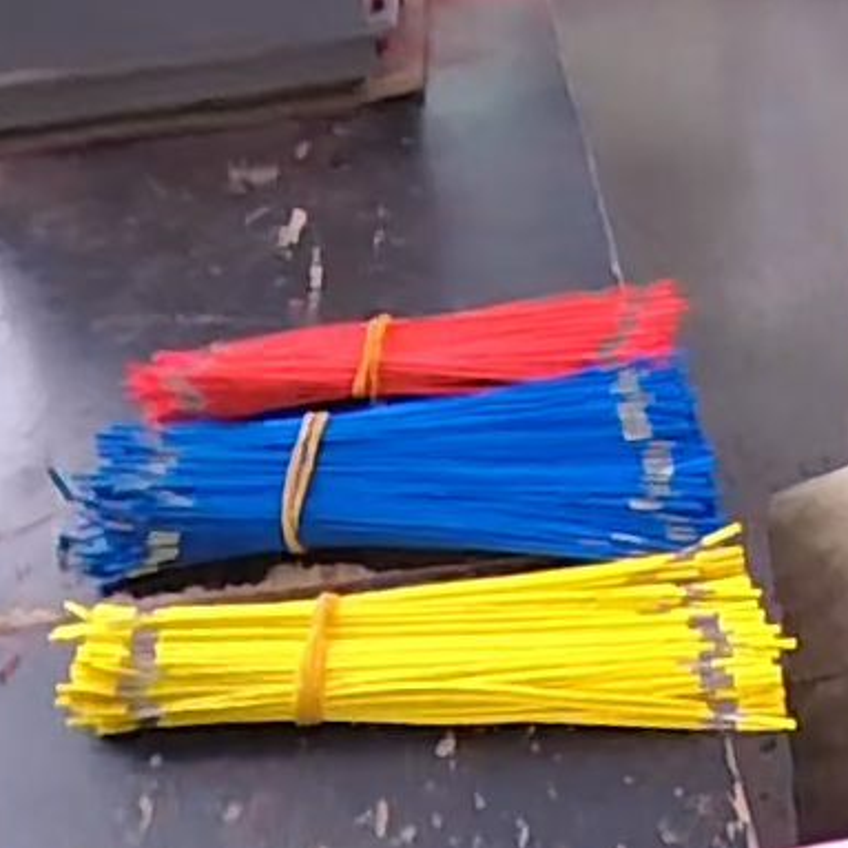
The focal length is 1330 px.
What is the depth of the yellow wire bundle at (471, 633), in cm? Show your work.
Opposite edges: (52, 633), (782, 628)
True size ≈ 25.5 cm
Size in pixels = √((782 - 52)² + (633 - 628)²) = 730 px
Depth = focal length × true size / size in pixels = 1330 × 25.5 / 730 = 46.5 cm
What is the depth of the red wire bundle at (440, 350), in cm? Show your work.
Opposite edges: (123, 386), (682, 318)
True size ≈ 25.4 cm
Size in pixels = √((682 - 123)² + (386 - 318)²) = 563 px
Depth = focal length × true size / size in pixels = 1330 × 25.4 / 563 = 60.0 cm
